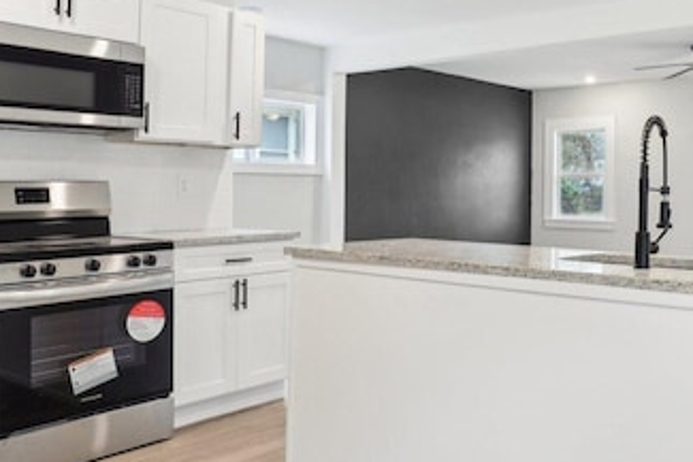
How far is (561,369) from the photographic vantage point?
2.15 m

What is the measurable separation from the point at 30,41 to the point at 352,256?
1.74 m

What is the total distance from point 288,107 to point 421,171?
1.70 metres

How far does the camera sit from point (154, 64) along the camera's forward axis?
12.5ft

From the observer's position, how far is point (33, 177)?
372 cm

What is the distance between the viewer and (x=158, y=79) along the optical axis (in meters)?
3.83

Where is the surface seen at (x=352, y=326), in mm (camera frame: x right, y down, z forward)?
(30, 335, 2730)

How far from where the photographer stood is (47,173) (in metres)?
3.78

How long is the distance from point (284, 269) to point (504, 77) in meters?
4.99

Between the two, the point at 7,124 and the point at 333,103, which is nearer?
the point at 7,124

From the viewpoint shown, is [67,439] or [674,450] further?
[67,439]

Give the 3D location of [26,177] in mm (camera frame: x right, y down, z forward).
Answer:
(-1453, -253, 3704)

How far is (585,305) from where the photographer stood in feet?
6.85

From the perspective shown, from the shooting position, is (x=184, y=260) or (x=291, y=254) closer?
(x=291, y=254)

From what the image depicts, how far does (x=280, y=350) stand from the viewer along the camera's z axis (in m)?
4.13

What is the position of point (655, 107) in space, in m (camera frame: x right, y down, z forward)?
(3.40, -1.36, 8.00)

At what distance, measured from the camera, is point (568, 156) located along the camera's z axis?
9031 millimetres

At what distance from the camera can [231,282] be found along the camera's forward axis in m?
3.85

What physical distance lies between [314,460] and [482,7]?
11.5 feet

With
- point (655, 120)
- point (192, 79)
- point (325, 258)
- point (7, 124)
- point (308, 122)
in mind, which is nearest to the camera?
point (655, 120)

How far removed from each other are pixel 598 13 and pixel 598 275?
3504 millimetres

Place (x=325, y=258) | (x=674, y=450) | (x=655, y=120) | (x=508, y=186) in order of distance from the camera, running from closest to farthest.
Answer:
(x=674, y=450)
(x=655, y=120)
(x=325, y=258)
(x=508, y=186)

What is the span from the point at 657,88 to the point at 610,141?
0.83 meters
